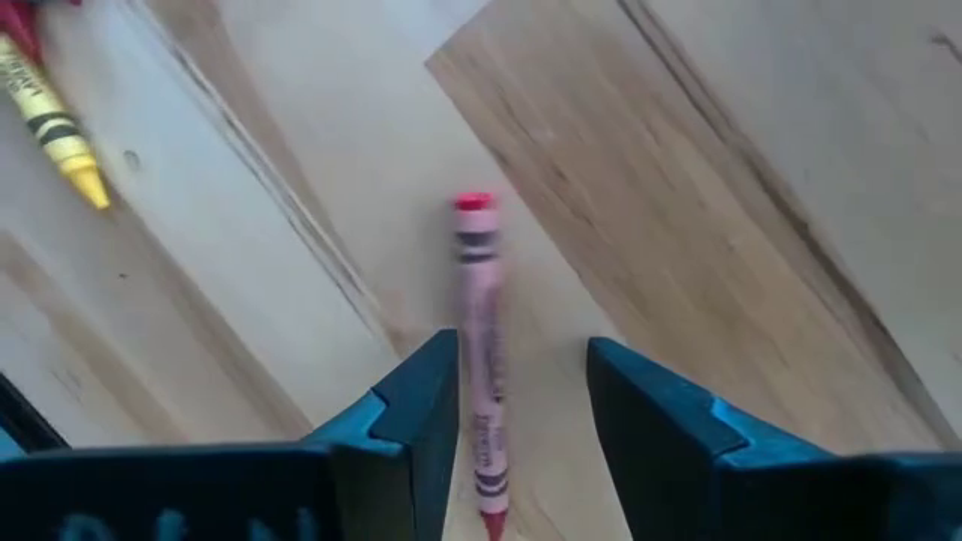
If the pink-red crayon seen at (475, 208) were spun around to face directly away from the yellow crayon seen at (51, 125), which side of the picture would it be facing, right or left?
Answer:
right
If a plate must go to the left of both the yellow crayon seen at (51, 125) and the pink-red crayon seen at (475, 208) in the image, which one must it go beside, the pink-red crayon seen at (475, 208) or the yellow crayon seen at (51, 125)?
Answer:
the yellow crayon
